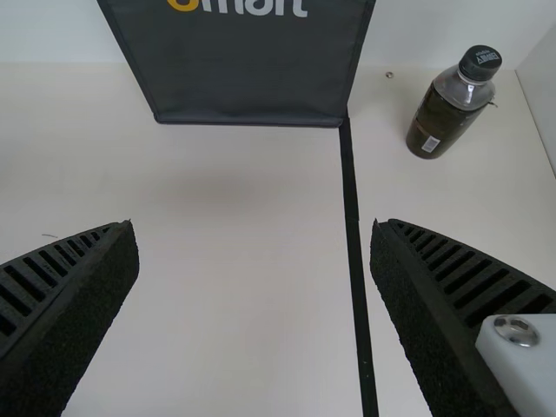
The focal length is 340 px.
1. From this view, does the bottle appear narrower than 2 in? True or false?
false
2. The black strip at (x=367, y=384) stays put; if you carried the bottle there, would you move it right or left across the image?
left
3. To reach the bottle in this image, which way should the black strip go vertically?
up
